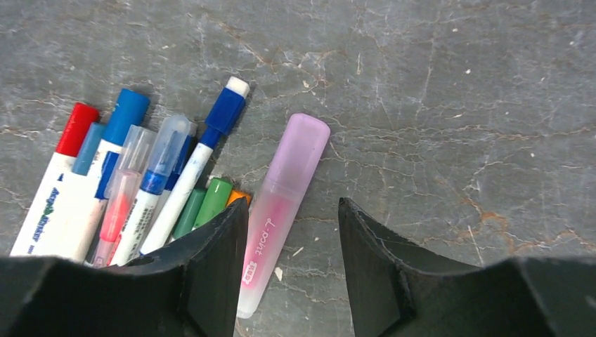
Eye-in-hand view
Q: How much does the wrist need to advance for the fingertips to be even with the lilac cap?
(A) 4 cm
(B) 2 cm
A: (A)
